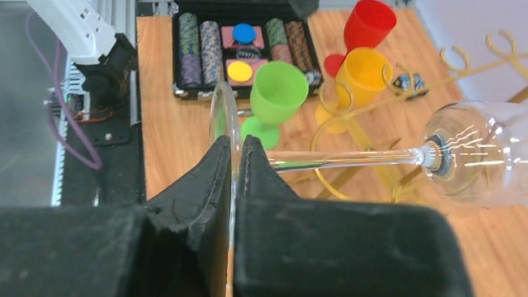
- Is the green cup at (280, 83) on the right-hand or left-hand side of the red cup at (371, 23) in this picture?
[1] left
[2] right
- 1
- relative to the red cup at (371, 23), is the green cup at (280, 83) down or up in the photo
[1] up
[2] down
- 2
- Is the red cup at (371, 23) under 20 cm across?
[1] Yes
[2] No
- 1
